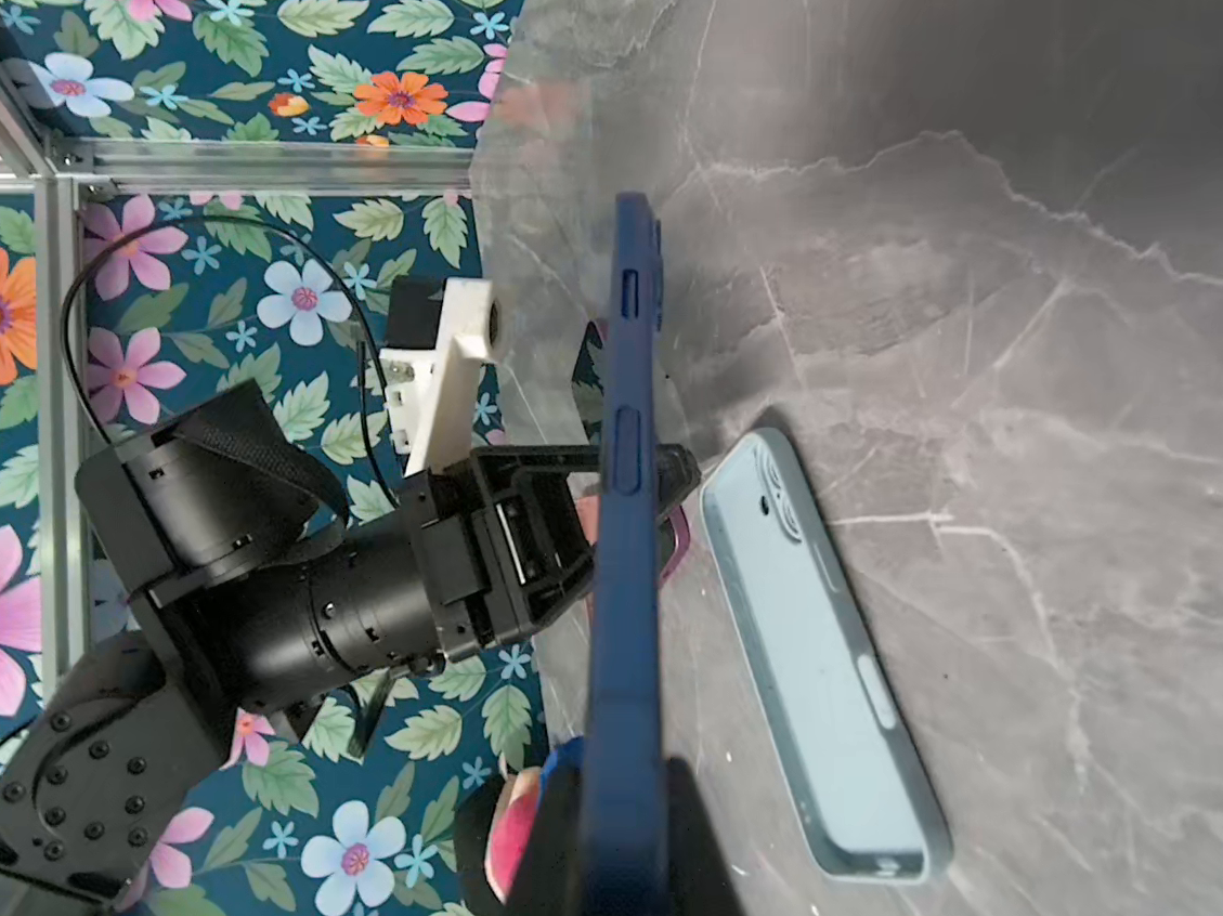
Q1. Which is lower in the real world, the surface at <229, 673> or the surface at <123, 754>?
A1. The surface at <229, 673>.

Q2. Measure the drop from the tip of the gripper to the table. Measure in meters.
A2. Approx. 0.137 m.

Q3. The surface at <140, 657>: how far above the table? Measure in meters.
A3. Approx. 0.238 m.

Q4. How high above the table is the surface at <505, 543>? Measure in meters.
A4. Approx. 0.112 m.

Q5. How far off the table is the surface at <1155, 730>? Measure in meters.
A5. Approx. 0.000 m.

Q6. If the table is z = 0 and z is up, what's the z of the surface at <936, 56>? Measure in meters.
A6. Approx. 0.000 m.

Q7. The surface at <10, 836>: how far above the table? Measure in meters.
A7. Approx. 0.275 m.

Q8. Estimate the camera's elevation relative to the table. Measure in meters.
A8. Approx. 0.166 m.

